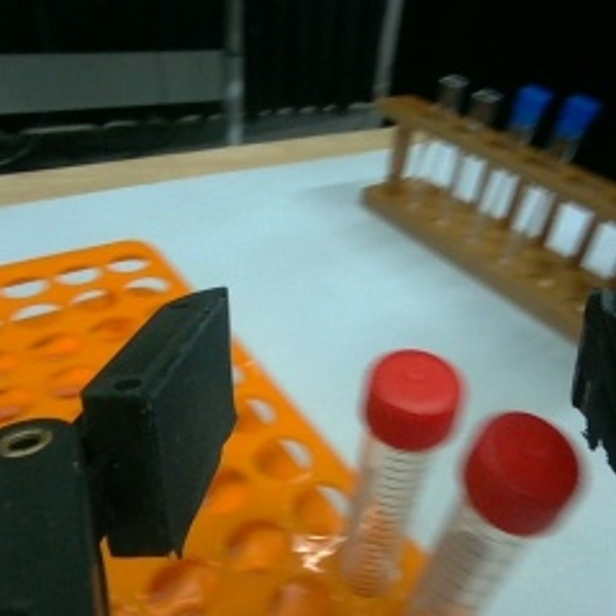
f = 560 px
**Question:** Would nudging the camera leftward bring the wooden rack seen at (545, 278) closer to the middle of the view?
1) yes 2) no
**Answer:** 2) no

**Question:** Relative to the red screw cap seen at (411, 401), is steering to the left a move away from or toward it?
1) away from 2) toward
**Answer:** 1) away from

